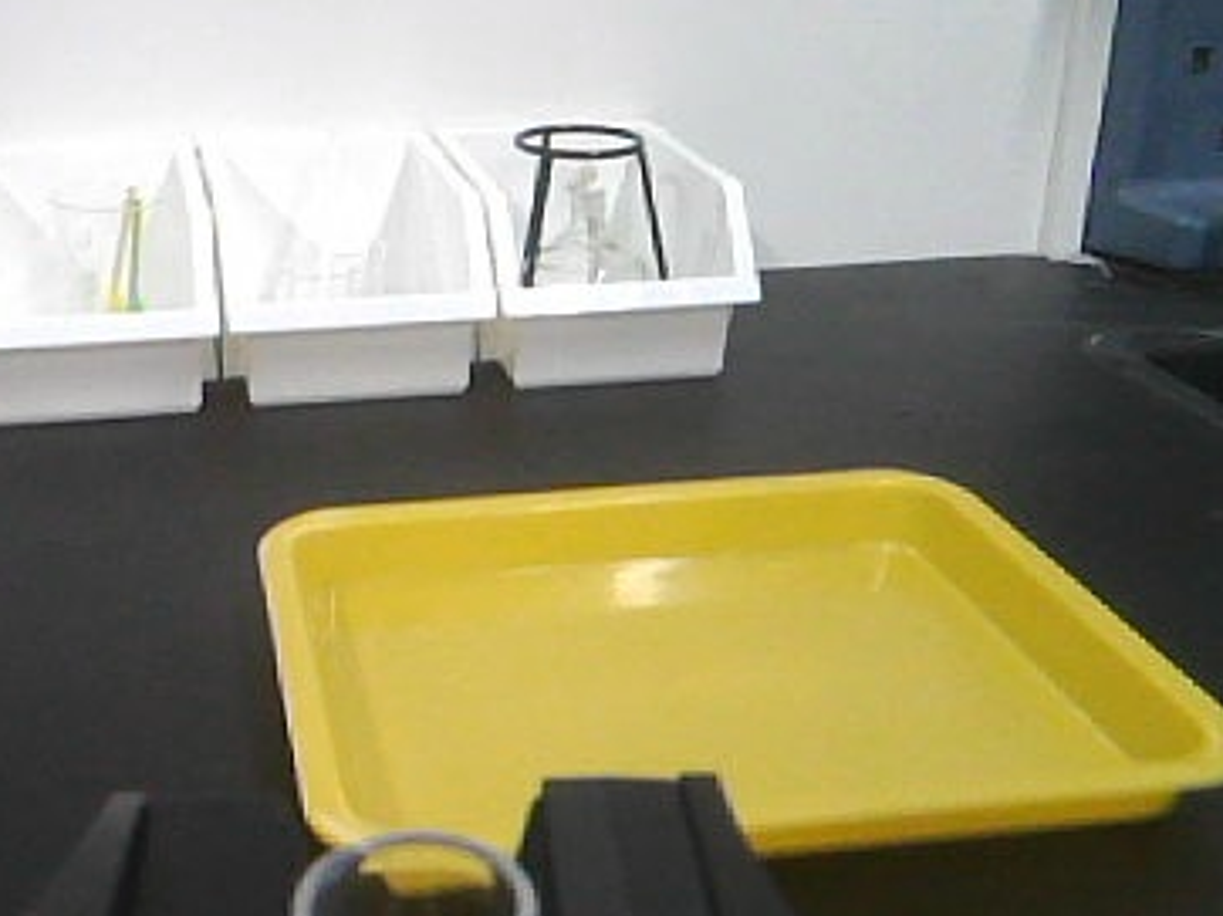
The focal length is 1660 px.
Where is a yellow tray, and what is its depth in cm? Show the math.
Pixel: (853, 647)
Endpoints: (284, 699), (1137, 638)
Apparent size = √((1137 − 284)² + (699 − 638)²) = 855 px
Physical size ≈ 33.9 cm
Distance from the camera = focal length × physical size / apparent size = 1660 × 33.9 / 855 = 65.8 cm
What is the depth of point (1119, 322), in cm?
112.3
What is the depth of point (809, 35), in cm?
118.6
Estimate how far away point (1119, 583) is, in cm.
77.9
